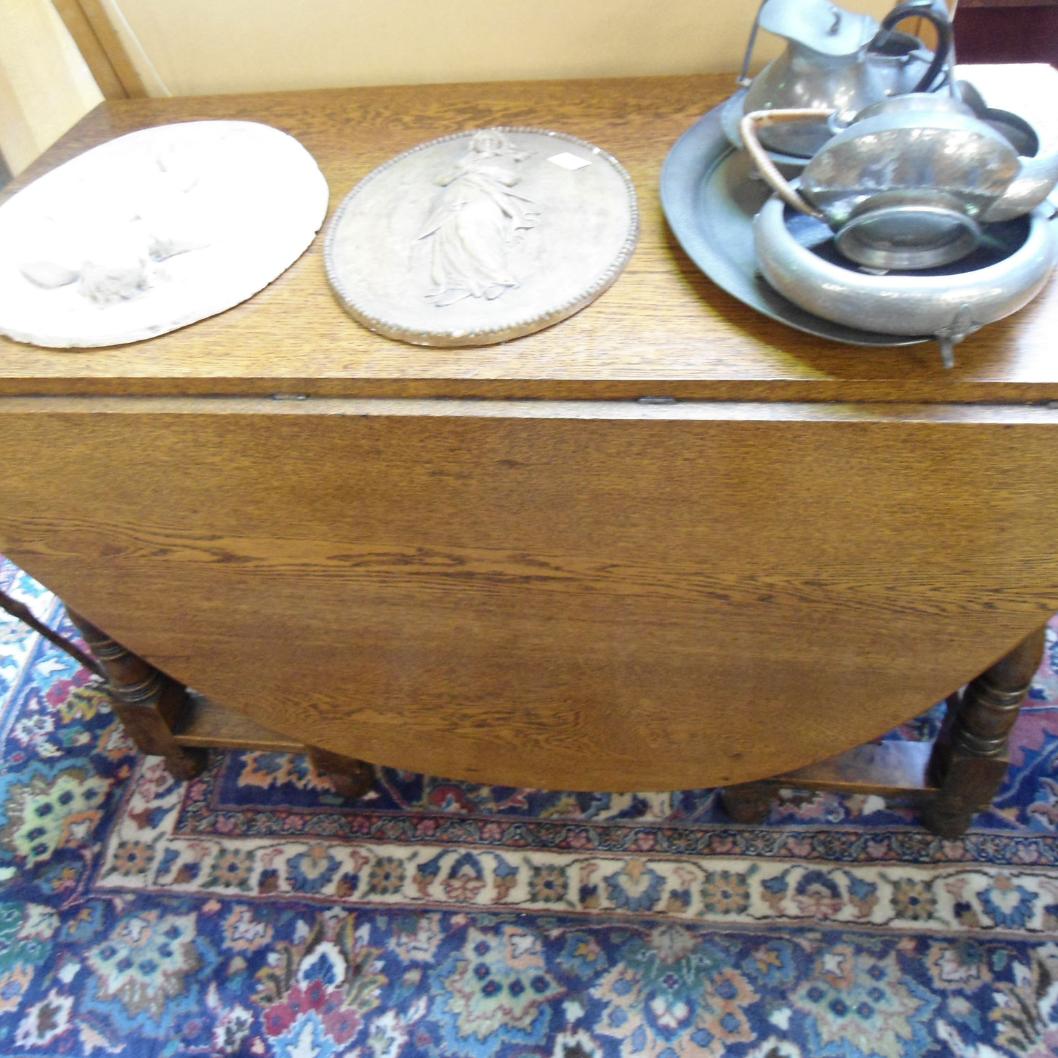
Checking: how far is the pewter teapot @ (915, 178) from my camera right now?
79.1 cm.

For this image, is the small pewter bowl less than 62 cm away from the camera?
No.

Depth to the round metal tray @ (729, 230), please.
92.7 cm.

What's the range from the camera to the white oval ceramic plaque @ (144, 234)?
99.5 cm.

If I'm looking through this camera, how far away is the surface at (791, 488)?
85.5 cm.

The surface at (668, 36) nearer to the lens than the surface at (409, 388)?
No.

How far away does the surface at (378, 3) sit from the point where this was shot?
112.3 cm.

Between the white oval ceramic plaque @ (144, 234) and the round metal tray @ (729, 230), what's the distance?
50.1 cm.

